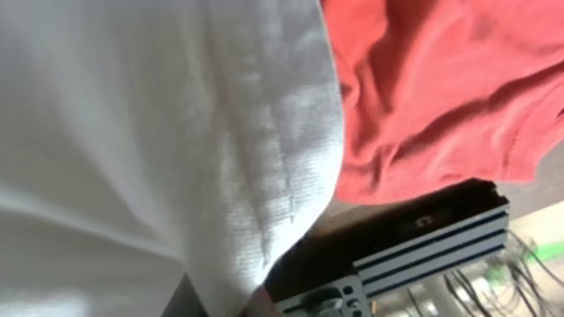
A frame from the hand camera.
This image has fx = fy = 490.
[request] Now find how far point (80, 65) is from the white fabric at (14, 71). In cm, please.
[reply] 2.5
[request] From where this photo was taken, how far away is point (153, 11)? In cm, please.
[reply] 15.3
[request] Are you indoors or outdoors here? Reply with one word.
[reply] Indoors
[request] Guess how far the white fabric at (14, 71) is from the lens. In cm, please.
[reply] 16.1
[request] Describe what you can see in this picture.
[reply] A white or light grey cloth fills the left side close to the camera, with a crumpled red cloth at the upper right and a dark and grey ridged device with cables near it at the bottom.
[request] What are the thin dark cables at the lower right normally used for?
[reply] They are normally used to carry power or signals between devices.
